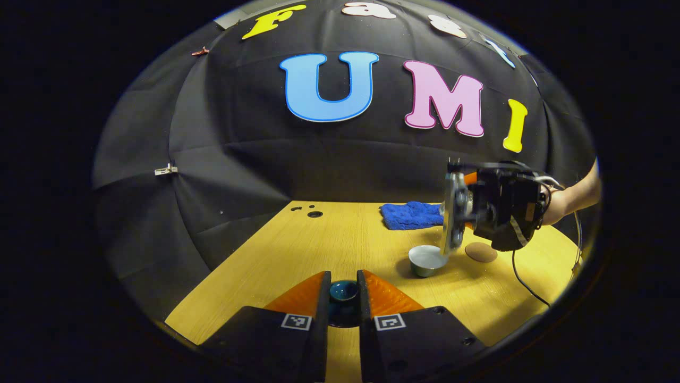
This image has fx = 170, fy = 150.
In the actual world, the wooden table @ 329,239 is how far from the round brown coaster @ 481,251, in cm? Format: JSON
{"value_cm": 41.4}
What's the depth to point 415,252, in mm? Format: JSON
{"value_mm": 311}
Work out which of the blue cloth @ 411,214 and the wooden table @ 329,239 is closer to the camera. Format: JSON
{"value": "wooden table"}
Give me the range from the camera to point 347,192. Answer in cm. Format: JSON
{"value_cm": 69.4}
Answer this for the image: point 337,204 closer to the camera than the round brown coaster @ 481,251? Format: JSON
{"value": false}
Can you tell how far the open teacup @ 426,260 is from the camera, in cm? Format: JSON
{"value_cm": 27.8}
